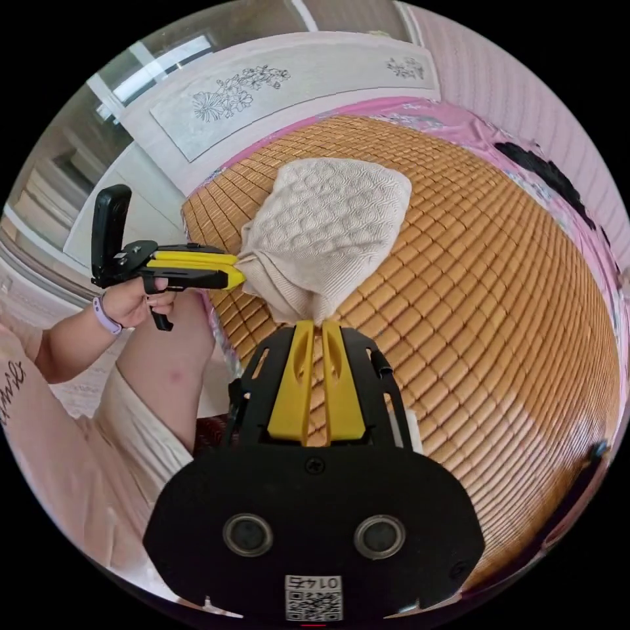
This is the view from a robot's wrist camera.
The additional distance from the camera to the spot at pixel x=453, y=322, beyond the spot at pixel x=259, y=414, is 0.155 m.
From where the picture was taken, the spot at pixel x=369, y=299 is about 0.260 m away.
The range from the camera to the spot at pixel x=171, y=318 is 0.334 m.
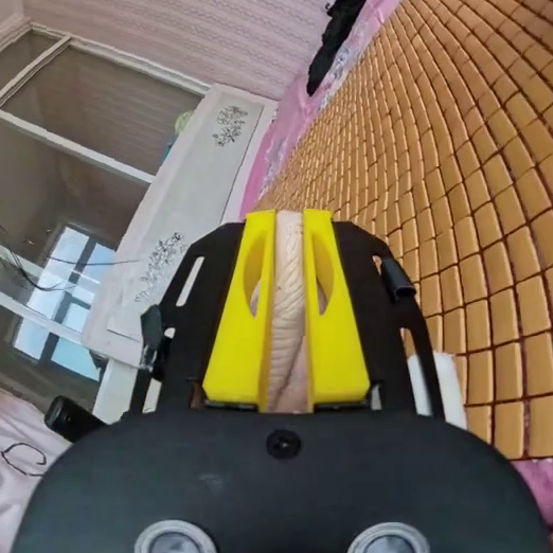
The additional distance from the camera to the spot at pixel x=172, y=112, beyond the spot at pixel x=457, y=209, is 1.750 m.
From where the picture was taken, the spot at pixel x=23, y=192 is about 1.516 m away.
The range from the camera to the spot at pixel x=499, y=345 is 0.202 m.
